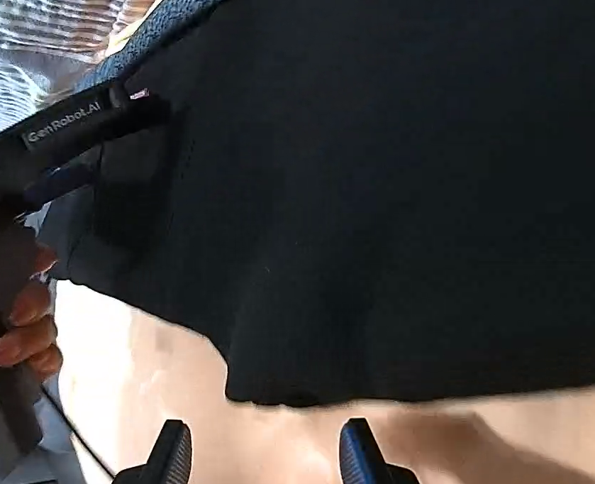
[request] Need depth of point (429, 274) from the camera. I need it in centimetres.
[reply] I'd estimate 11.0 centimetres.
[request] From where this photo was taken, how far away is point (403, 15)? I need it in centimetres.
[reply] Estimated at 11.8 centimetres.
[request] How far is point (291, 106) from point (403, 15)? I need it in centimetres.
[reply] approx 5.2 centimetres
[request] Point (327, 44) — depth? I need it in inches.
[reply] 5.5 inches from the camera.
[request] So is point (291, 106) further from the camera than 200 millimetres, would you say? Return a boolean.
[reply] False
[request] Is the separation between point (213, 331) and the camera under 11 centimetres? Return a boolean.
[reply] False
